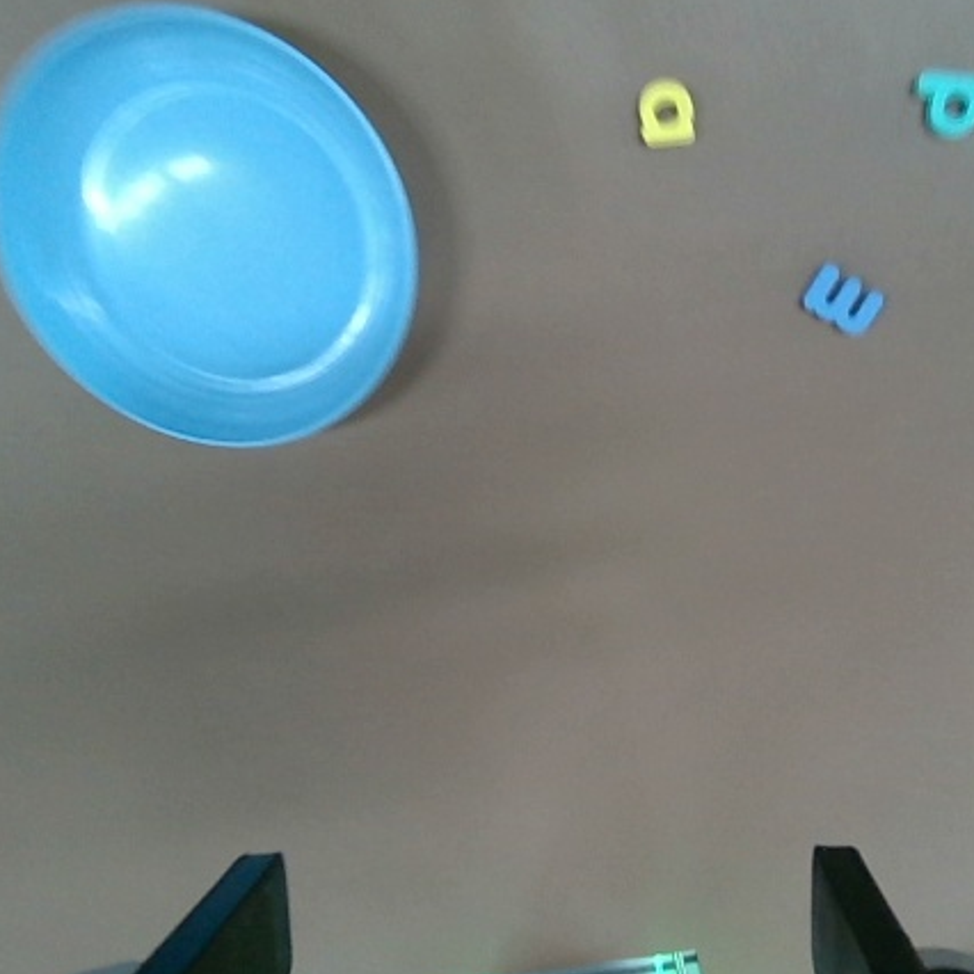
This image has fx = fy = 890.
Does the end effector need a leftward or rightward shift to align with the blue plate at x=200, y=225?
Left, judging by the image.
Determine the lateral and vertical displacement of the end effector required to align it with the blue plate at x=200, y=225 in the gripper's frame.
Move 192 mm to the left and 188 mm up.
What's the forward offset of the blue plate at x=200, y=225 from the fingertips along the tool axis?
Estimated 286 mm.
